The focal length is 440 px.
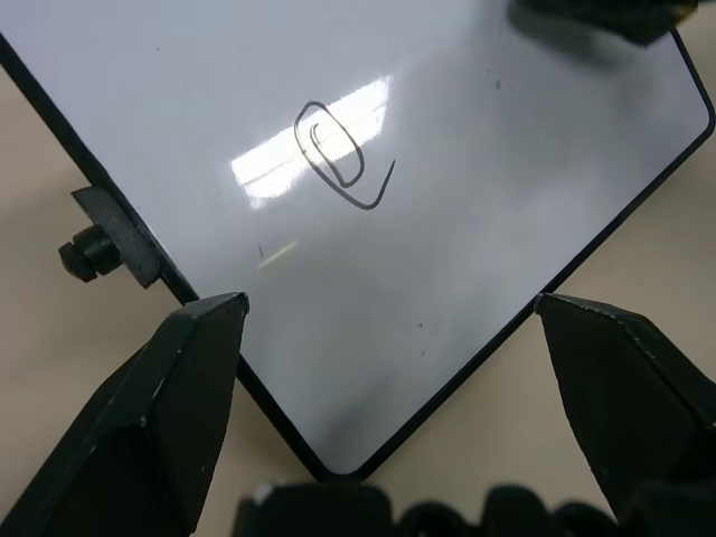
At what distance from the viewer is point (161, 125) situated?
0.409ft

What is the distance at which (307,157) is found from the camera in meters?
0.143

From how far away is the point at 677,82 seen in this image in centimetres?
22.2

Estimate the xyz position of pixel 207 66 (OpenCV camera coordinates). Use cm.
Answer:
(-4.5, -6.0, 13.1)

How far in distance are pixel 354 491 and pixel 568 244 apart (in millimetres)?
167

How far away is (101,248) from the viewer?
0.114 m

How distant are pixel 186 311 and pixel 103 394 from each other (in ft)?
0.074

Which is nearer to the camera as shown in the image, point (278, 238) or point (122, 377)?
point (122, 377)

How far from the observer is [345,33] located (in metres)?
0.149

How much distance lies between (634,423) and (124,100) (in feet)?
0.457

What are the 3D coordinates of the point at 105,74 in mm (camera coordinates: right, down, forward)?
(-68, -53, 118)

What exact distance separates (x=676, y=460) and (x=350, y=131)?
0.407ft

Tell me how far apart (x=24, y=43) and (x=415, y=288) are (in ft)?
0.429

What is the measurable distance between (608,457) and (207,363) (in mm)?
73

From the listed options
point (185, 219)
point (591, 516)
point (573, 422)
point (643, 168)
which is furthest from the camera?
point (643, 168)

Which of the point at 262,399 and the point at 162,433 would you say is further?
the point at 262,399

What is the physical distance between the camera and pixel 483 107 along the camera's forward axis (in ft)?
0.564

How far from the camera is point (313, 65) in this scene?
0.145 meters

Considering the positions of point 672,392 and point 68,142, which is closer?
point 672,392

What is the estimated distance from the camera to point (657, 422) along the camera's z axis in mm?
66

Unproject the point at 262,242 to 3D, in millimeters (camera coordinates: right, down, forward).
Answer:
(-29, -8, 137)

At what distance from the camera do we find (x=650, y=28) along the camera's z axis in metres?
0.172

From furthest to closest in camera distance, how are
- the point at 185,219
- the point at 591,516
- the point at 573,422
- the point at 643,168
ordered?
the point at 643,168 → the point at 185,219 → the point at 573,422 → the point at 591,516
